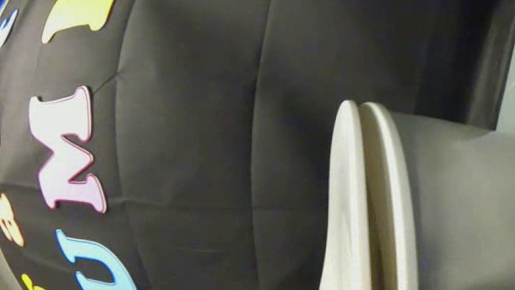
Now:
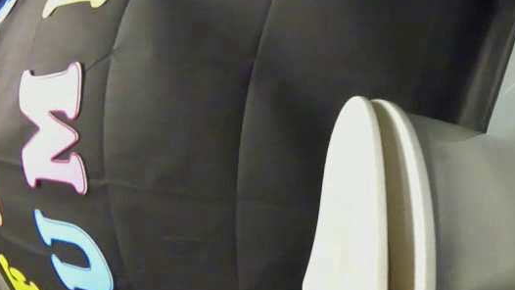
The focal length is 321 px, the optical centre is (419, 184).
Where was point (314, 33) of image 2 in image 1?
[314, 41]
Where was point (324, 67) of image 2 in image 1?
[327, 74]
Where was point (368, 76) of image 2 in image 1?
[371, 80]
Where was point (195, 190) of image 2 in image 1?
[211, 202]
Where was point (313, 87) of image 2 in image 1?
[318, 95]
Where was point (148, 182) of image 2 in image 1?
[165, 197]
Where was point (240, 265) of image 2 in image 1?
[261, 273]
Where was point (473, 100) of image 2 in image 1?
[480, 96]
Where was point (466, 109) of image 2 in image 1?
[474, 105]
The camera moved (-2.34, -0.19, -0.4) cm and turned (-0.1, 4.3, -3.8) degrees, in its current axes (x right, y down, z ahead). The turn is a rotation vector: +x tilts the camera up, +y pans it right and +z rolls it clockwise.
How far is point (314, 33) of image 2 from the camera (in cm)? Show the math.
Match in image 1: (314, 41)
Lens distortion: too large to triangulate
Depth: about 55.7 cm
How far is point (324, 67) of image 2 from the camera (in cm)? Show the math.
Match in image 1: (327, 74)
Lens distortion: too large to triangulate
Depth: about 59.8 cm
